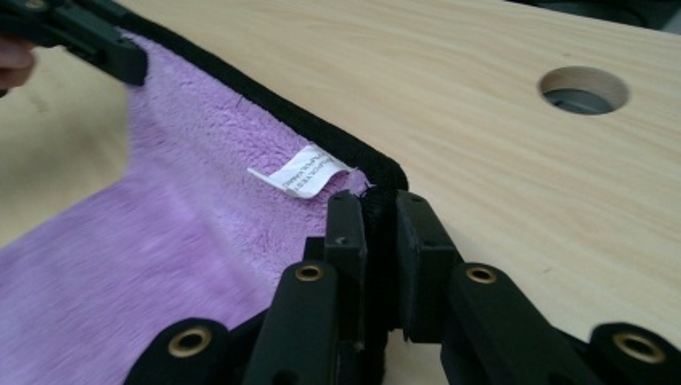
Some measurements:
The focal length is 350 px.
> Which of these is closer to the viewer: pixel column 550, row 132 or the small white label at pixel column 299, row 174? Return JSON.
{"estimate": "small white label at pixel column 299, row 174"}
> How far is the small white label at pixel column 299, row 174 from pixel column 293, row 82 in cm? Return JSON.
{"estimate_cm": 19.5}
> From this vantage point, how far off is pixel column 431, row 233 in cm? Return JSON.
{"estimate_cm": 7.5}
